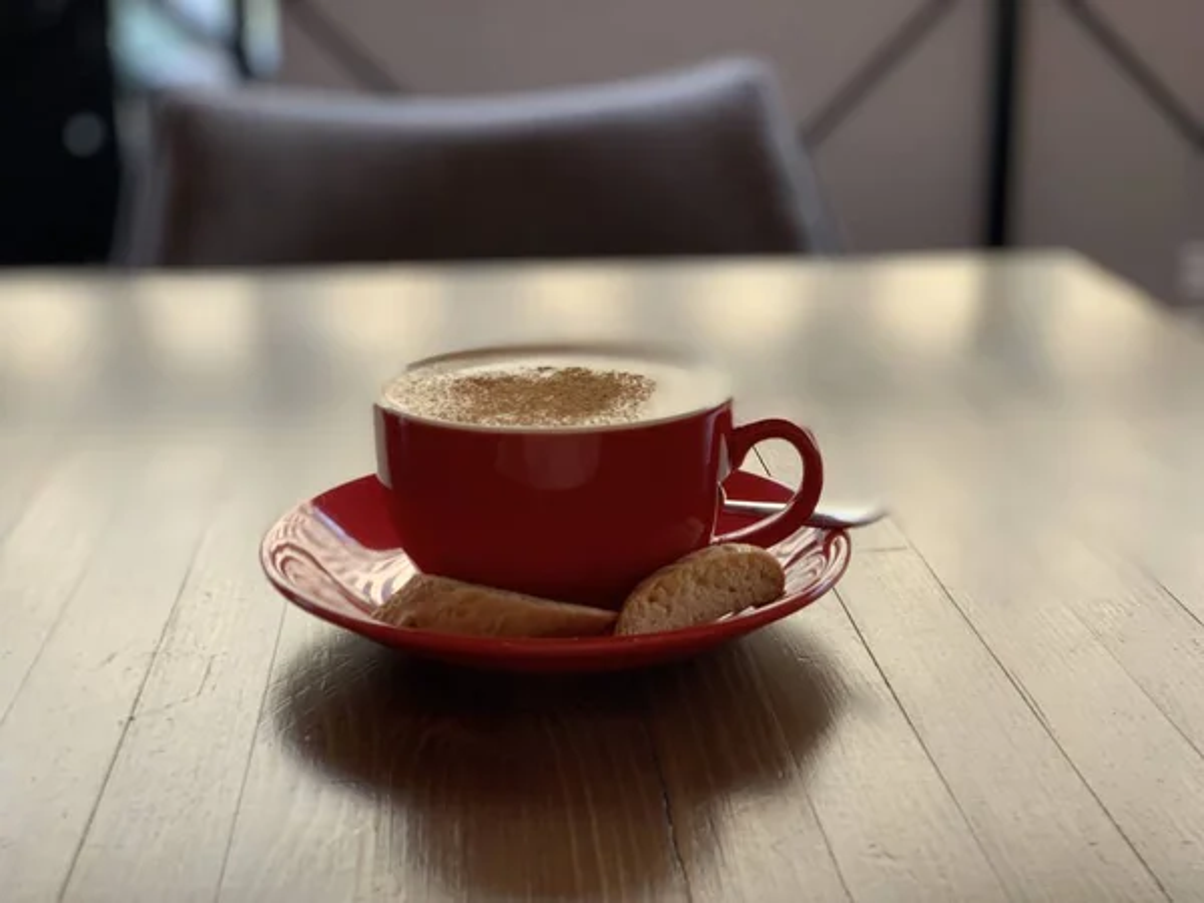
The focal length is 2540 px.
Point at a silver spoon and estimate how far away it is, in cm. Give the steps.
Pixel: (817, 518)
Opposite edges: (723, 506), (881, 518)
Span in the image = sqrt((881 - 723)**2 + (518 - 506)**2) = 158 px
Actual span ~ 4.6 cm
Depth = focal length * actual span / span in the image = 2540 * 4.6 / 158 = 73.9 cm
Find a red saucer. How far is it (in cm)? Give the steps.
Pixel: (372, 568)
Opposite edges: (263, 568), (829, 588)
Span in the image = sqrt((829 - 263)**2 + (588 - 568)**2) = 566 px
Actual span ~ 15.8 cm
Depth = focal length * actual span / span in the image = 2540 * 15.8 / 566 = 70.9 cm
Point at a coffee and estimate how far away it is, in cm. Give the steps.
Pixel: (556, 390)
Opposite edges: (384, 394), (725, 386)
Span in the image = sqrt((725 - 384)**2 + (394 - 386)**2) = 341 px
Actual span ~ 9.5 cm
Depth = focal length * actual span / span in the image = 2540 * 9.5 / 341 = 70.8 cm
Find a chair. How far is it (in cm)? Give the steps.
Pixel: (482, 173)
Opposite edges: (139, 191), (807, 167)
Span in the image = sqrt((807 - 139)**2 + (191 - 167)**2) = 668 px
Actual span ~ 40.3 cm
Depth = focal length * actual span / span in the image = 2540 * 40.3 / 668 = 153.2 cm
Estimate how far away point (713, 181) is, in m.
1.570
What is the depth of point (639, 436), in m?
0.669
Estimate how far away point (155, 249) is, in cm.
149.7
